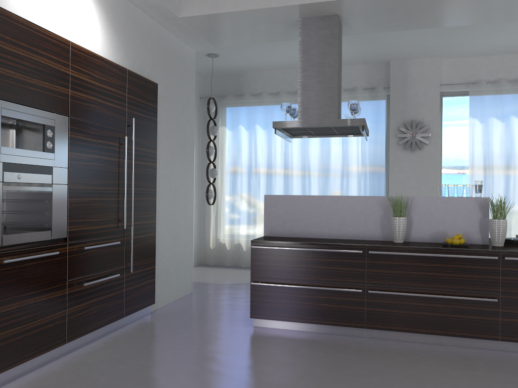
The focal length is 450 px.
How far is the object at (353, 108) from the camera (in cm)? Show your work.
Edges: (350, 100), (355, 118)
Real size: about 19.4 cm
Size in pixels = sqrt((355 - 350)^2 + (118 - 100)^2) = 19 px
Depth = focal length * real size / size in pixels = 450 * 19.4 / 19 = 459.5 cm
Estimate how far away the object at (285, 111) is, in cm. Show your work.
Edges: (289, 103), (285, 120)
Real size: about 20.0 cm
Size in pixels = sqrt((289 - 285)^2 + (120 - 103)^2) = 17 px
Depth = focal length * real size / size in pixels = 450 * 20.0 / 17 = 529.4 cm
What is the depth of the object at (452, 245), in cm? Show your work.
Edges: (442, 244), (468, 245)
Real size: about 23.9 cm
Size in pixels = sqrt((468 - 442)^2 + (245 - 244)^2) = 26 px
Depth = focal length * real size / size in pixels = 450 * 23.9 / 26 = 413.7 cm
